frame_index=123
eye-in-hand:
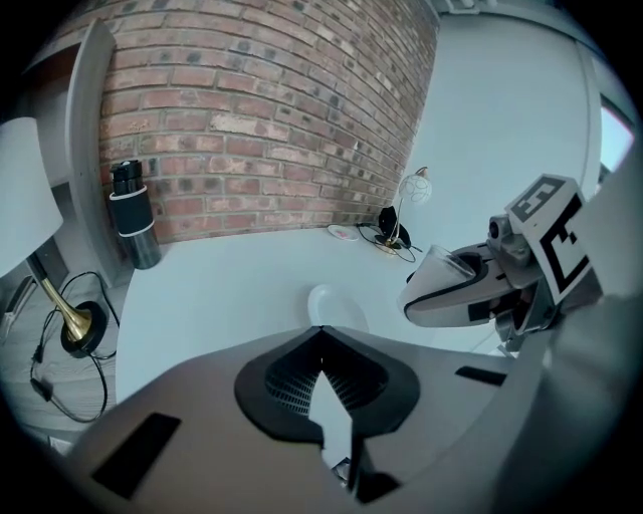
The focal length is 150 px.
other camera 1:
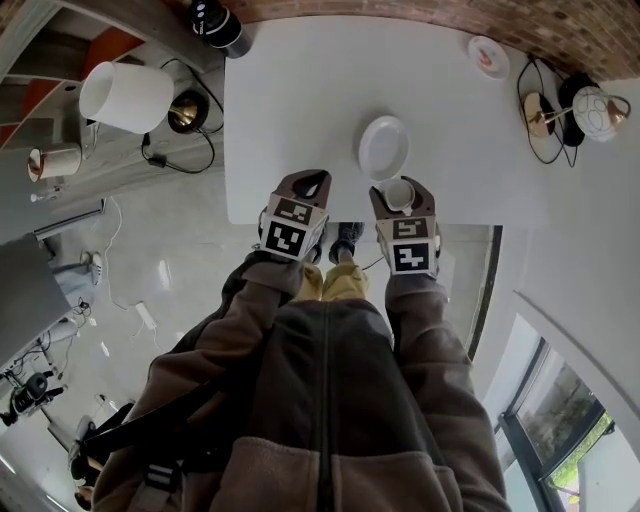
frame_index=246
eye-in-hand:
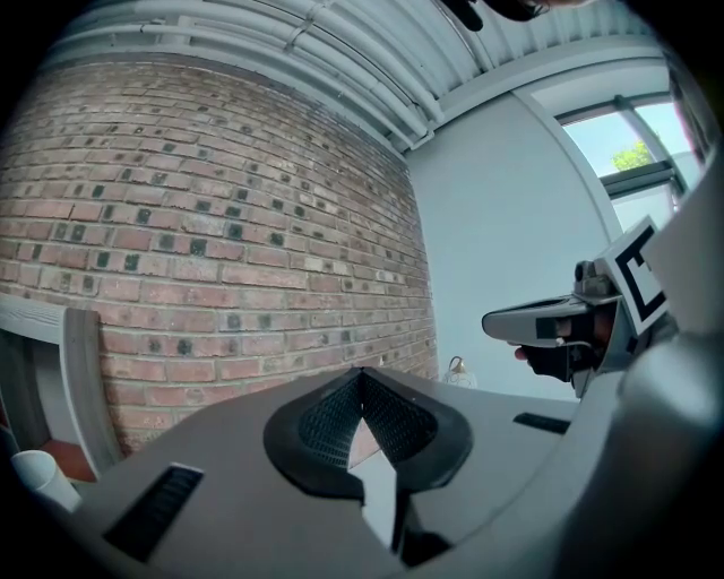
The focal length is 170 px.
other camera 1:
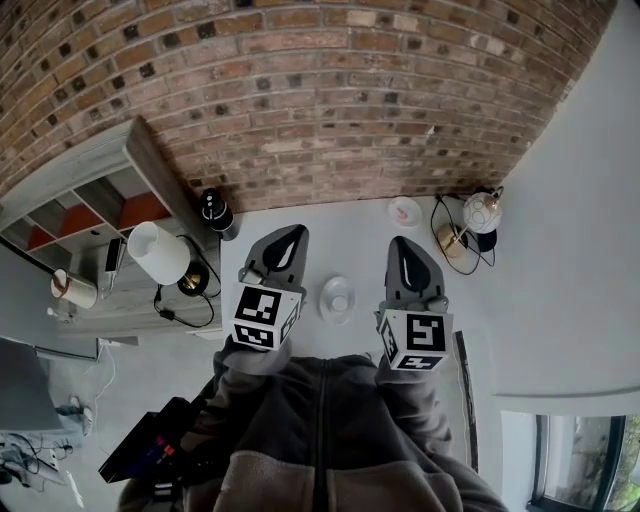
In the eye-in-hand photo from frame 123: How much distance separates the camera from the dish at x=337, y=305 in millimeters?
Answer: 336 millimeters
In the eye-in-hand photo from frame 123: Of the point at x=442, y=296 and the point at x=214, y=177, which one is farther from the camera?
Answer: the point at x=214, y=177
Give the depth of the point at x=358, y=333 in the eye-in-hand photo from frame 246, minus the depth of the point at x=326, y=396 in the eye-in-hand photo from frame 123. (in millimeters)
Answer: 421 millimeters
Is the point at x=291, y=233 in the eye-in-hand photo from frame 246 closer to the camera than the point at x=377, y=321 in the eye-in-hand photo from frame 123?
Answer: nope
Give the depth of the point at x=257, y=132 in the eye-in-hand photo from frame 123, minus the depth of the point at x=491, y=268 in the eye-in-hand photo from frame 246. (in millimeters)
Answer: -494 millimeters
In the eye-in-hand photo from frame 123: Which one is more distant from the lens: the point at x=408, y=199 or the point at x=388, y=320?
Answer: the point at x=408, y=199
